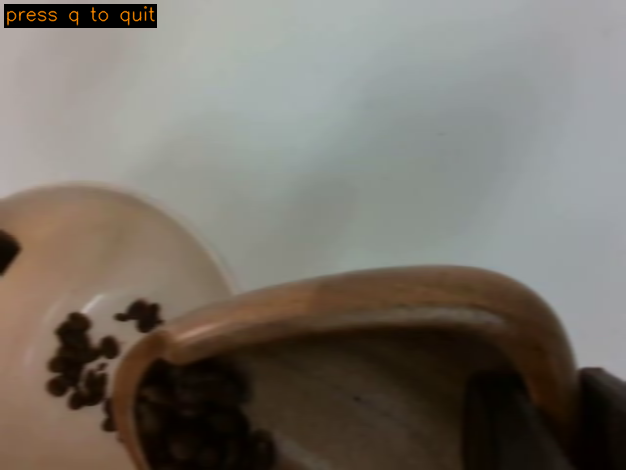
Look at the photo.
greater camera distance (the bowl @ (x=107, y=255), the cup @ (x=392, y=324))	The bowl
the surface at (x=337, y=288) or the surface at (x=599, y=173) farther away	The surface at (x=599, y=173)
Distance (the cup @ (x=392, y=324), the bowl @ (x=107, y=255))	26 cm
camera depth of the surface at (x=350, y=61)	36 cm
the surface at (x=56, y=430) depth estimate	33 cm
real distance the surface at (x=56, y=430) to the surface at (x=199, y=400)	24 cm
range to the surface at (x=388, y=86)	35 cm
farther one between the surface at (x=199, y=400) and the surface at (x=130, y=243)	The surface at (x=130, y=243)
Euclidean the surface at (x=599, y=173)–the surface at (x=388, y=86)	13 cm
